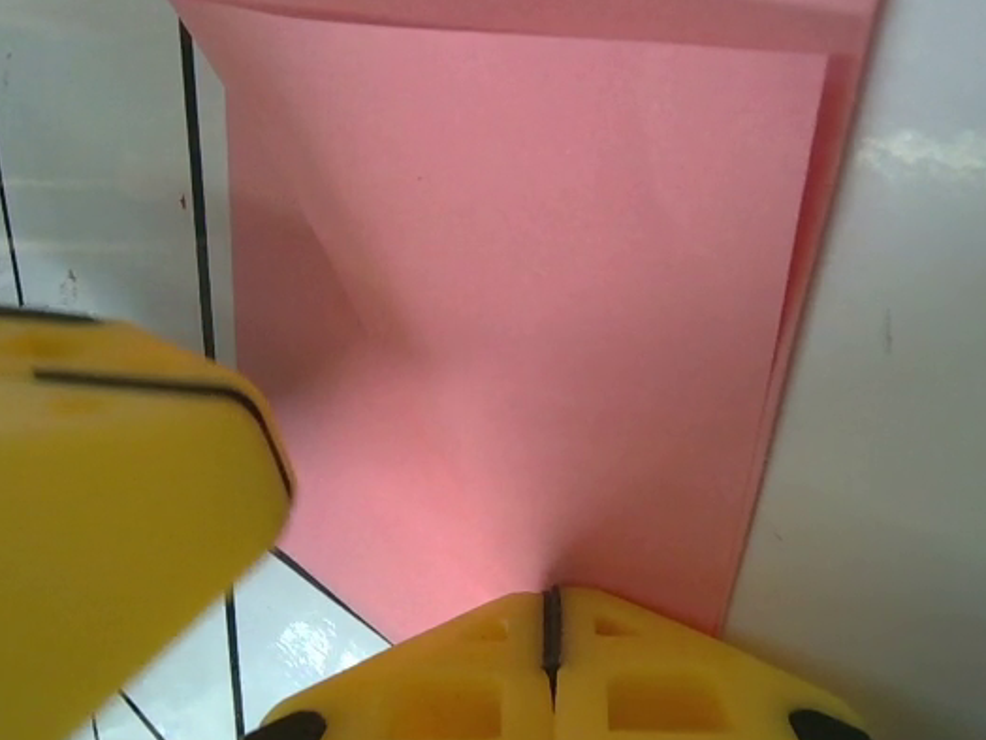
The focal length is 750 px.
sideways + vertical offset from gripper axis to the pink sheet near (535,132)
Needs 2mm to the left and 58mm up to point at the pink sheet near (535,132).
how far do I still have to push forward to be even with the pink sheet near (535,132)
Approximately 14mm.
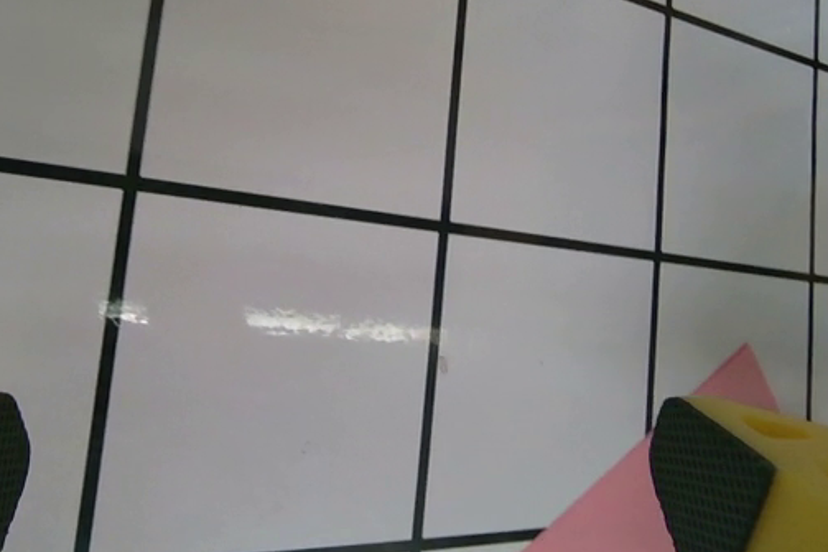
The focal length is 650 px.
sideways + vertical offset from gripper axis to the pink paper near (613,537)
Needs 102mm to the right and 147mm down to point at the pink paper near (613,537).
how far do I still have to push forward to be even with the pink paper near (613,537)
Approximately 86mm.
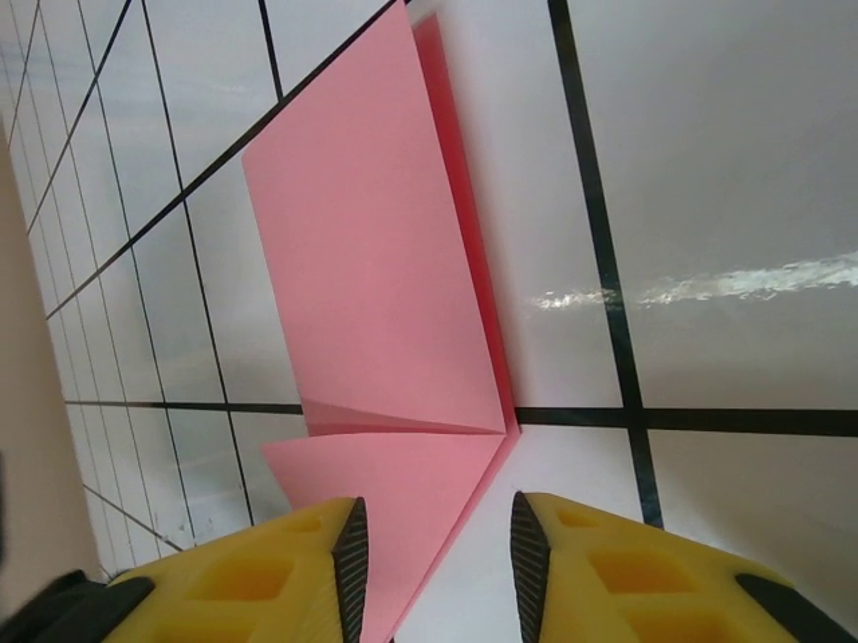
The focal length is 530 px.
sideways + vertical offset from gripper axis to the paper near (368,221)
Needs 19mm to the left and 33mm up to point at the paper near (368,221).
how far do I still have to push forward to be even with the paper near (368,221)
Approximately 76mm.
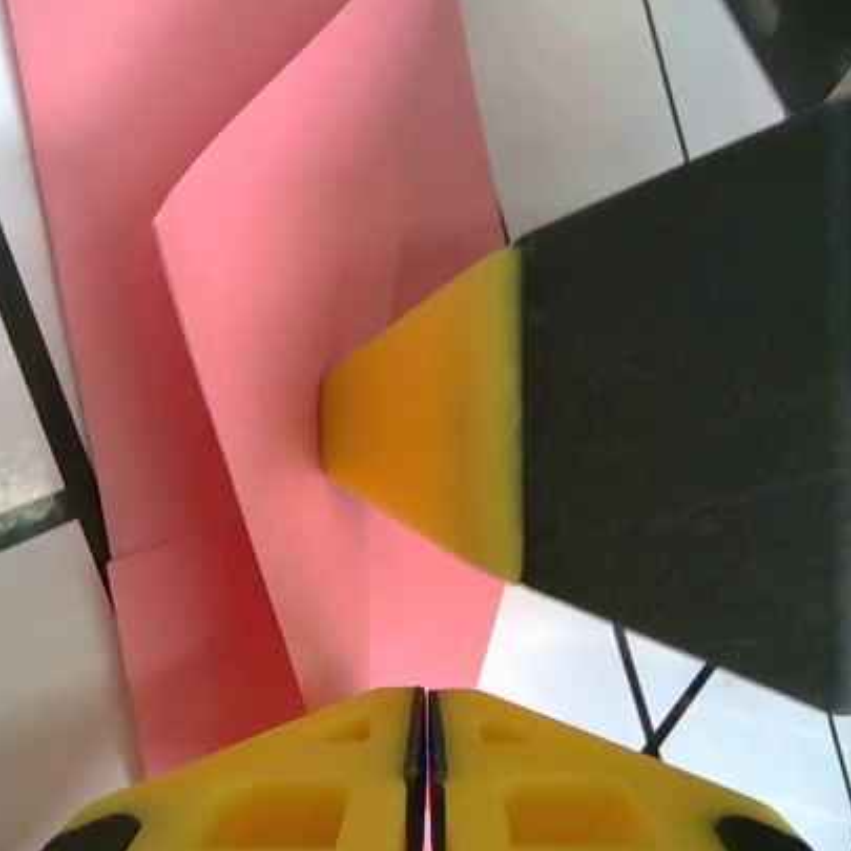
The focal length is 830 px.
sideways + vertical offset from gripper axis to the paper near (291,49)
Needs 22mm to the left and 67mm up to point at the paper near (291,49).
how far do I still have to push forward to be even with the paper near (291,49)
Approximately 78mm.
